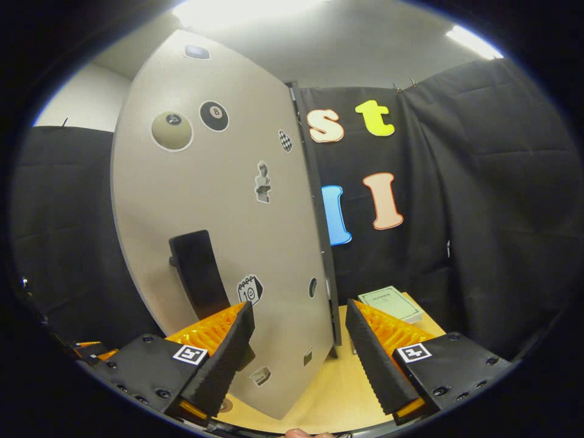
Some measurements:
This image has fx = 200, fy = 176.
(1) So how far away from us is the spot at pixel (363, 136) in this picture? No need to be exact. Don't use digits.
Solution: Eighty-eight centimetres
(2) From this vantage point, how far off is the spot at pixel (340, 272)? No need to be exact. Don't use digits.
Solution: Eighty-eight centimetres
(3) How far is the spot at pixel (404, 168) beyond the spot at pixel (440, 213) as seen from the camera? No need to be exact. Don't use digits.
Solution: Twelve centimetres
(4) Say the depth of the spot at pixel (328, 156). No need to be exact. Don't use digits.
Solution: Eighty-nine centimetres
(5) What distance is the spot at pixel (435, 134) from the camera at? No need to be exact. Don't use digits.
Solution: Seventy-one centimetres
(6) From this vantage point, how far off is the spot at pixel (342, 177)? No need to be exact. Don't use digits.
Solution: Eighty-eight centimetres
